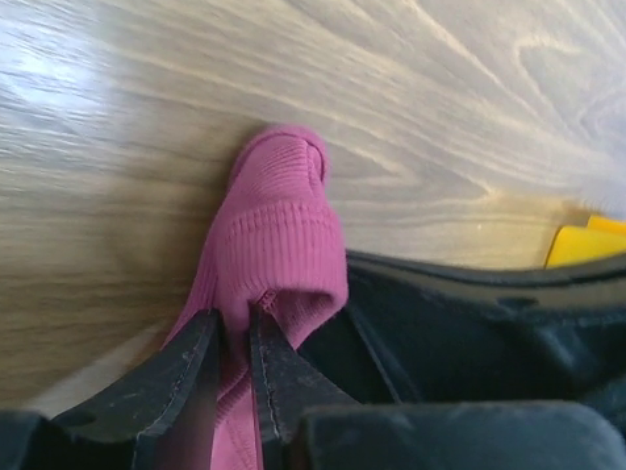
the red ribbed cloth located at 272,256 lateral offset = Right: 0.010 meters
